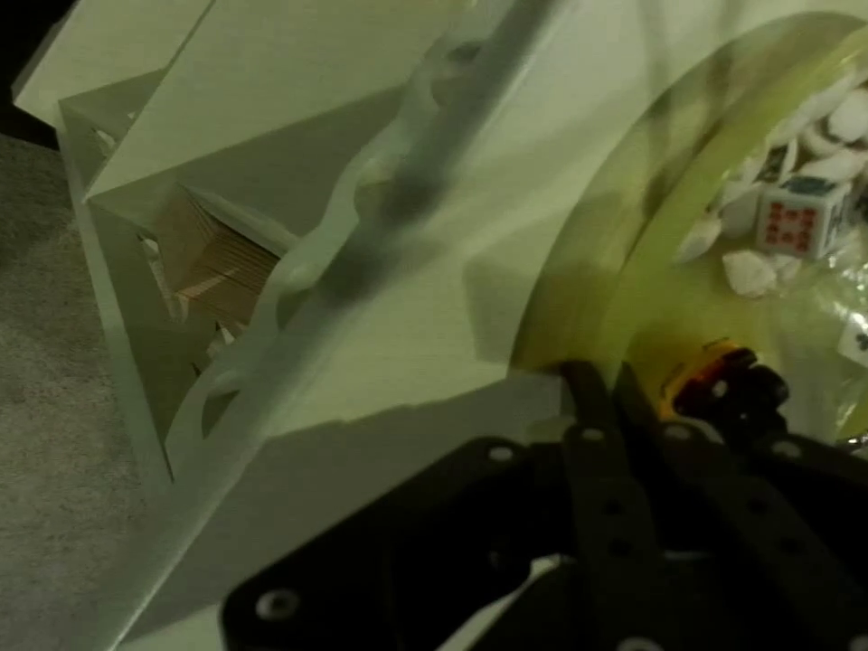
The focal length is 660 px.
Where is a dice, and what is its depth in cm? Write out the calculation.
Position in the image: (804, 224)
Edge pixels: (800, 257), (808, 177)
Apparent size = sqrt((808 - 800)^2 + (257 - 177)^2) = 80 px
Real size ≈ 1.9 cm
Depth = focal length * real size / apparent size = 660 * 1.9 / 80 = 15.7 cm
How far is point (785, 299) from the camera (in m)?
0.176
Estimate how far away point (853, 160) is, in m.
0.161
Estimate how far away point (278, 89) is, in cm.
43.2
